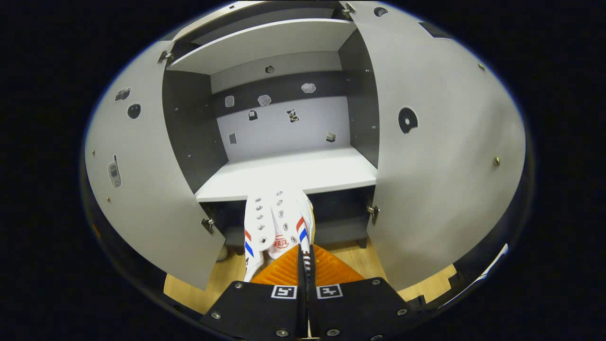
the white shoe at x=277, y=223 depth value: 17.8 centimeters
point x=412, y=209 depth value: 18.5 centimeters
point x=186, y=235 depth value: 26.2 centimeters
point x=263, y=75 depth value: 41.5 centimeters
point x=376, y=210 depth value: 33.3 centimeters
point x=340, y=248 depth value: 48.4 centimeters
